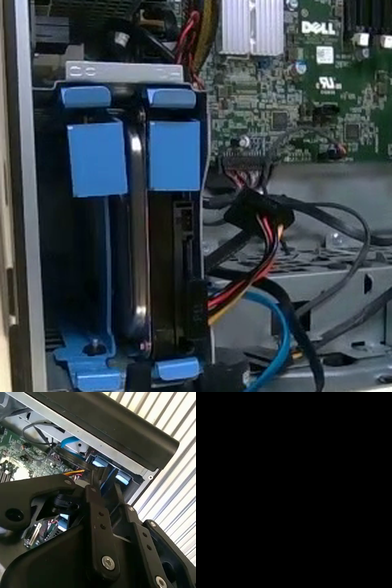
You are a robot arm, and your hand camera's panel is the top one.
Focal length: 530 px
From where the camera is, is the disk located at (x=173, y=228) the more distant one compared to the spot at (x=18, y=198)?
Yes.
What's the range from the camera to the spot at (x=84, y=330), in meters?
0.253 meters.
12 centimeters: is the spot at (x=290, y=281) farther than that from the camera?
Yes.
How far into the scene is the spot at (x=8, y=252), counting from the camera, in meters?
0.334 meters.
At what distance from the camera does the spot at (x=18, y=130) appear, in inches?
6.6 inches.
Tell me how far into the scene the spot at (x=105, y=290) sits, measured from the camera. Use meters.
0.235 meters.
